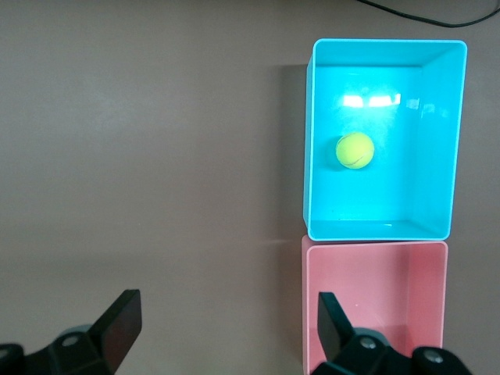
Distance from the claw tips to the ball @ (355, 151) is estimated at 16.4 inches.
The image puts the blue bin @ (308, 141) at a depth of 20.8 inches.
Aligning the TCP with the blue bin @ (308, 141) requires a shift to the right.
Seen from the wrist camera, the blue bin @ (308, 141) sits off the gripper axis vertically, at 3.9 inches up.
